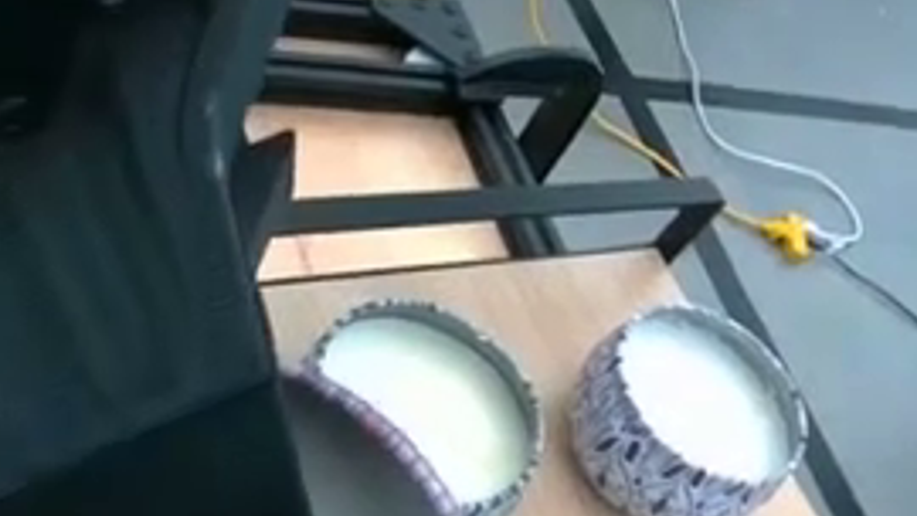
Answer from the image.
**Planning a pinch grasp on the purple-patterned round candle tin at (687, 409): how wide is it?**
around 59mm

